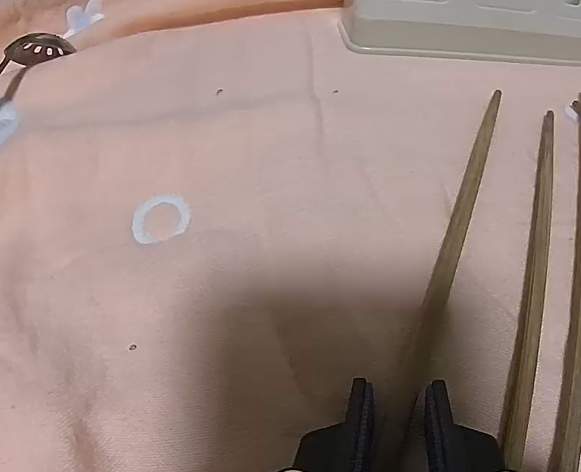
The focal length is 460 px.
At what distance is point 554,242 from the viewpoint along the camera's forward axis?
158 millimetres

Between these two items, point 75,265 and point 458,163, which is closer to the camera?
point 75,265

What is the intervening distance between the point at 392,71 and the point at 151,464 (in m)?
0.23

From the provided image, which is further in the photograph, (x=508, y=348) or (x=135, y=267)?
(x=135, y=267)

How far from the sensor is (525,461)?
0.10m

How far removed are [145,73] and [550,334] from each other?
25.9cm

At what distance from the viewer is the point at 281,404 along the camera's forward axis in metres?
0.12

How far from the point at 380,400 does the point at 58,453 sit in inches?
3.95

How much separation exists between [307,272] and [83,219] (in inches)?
4.01

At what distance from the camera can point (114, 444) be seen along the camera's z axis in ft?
0.39

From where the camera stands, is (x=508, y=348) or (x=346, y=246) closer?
(x=508, y=348)

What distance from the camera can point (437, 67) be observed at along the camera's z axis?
0.847 ft

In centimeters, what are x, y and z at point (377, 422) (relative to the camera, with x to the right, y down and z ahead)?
(2.3, 5.2, 11.7)

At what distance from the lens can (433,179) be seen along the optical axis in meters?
0.18

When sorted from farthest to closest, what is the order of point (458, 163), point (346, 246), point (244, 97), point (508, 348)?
point (244, 97), point (458, 163), point (346, 246), point (508, 348)

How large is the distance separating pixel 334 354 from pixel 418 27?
0.22 meters

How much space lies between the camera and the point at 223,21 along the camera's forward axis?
1.042 ft

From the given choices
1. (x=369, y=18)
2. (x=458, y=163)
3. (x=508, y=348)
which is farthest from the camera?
(x=369, y=18)

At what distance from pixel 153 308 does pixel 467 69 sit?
227mm

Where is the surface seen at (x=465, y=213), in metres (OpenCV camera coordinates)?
(0.068, -0.010, 0.170)

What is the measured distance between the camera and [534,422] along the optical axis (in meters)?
0.11

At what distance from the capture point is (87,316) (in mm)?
149

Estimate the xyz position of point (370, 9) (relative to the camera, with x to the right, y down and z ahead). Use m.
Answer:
(0.042, -0.140, 0.254)
